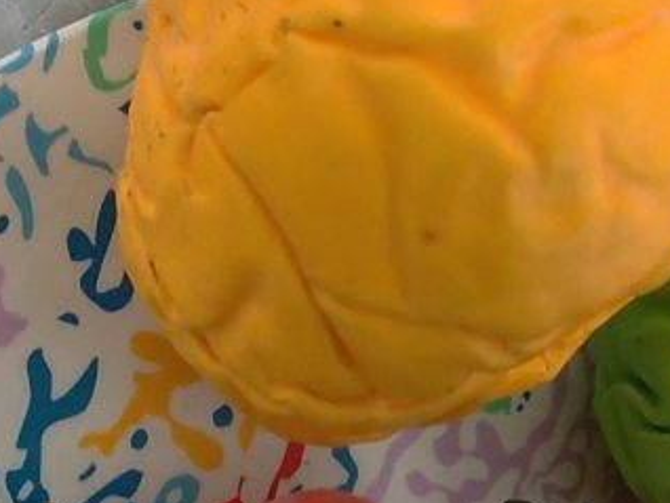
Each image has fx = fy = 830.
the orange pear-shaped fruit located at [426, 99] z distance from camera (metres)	0.06
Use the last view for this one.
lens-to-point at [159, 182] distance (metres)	0.07
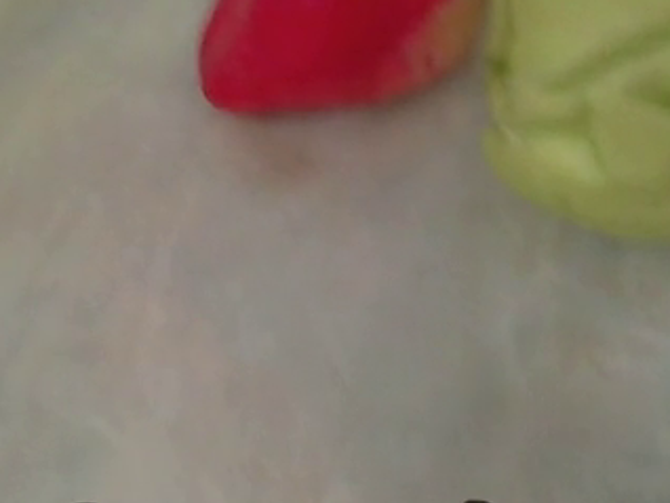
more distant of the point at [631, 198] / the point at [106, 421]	point at [106, 421]
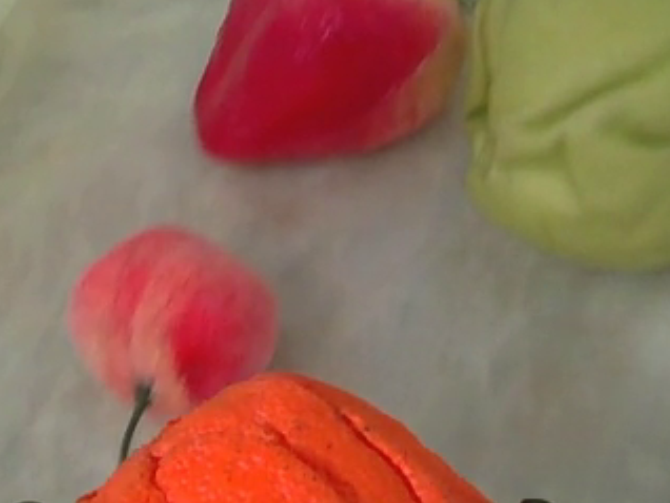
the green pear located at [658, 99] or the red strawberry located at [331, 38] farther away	red strawberry
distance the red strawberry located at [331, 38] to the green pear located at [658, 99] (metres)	0.07
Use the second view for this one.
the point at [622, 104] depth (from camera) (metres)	0.14
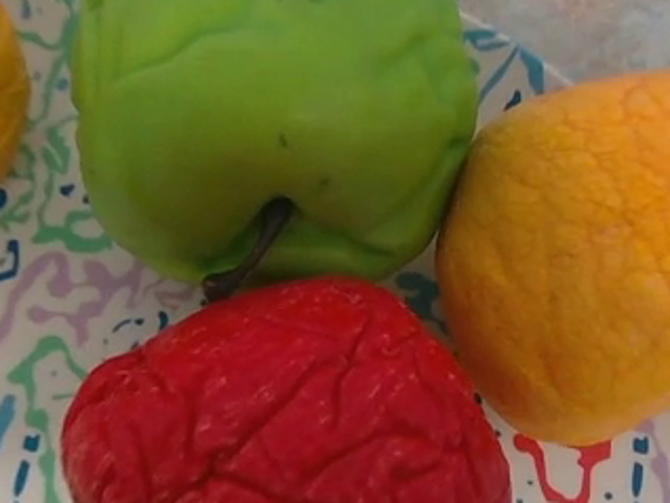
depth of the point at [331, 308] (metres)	0.12
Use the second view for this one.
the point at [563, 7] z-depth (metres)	0.14
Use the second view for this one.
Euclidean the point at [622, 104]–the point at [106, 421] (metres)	0.12
